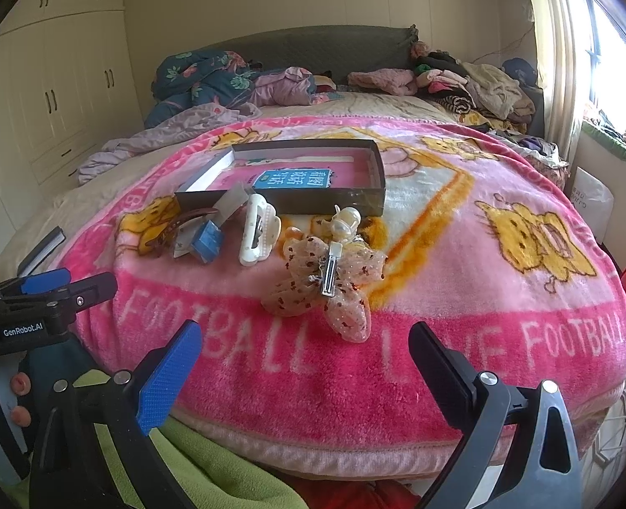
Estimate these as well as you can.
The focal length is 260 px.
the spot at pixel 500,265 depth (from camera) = 9.4 inches
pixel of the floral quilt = 199,79
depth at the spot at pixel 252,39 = 62.3 inches
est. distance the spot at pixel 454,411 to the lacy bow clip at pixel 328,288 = 5.7 inches
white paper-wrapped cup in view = no
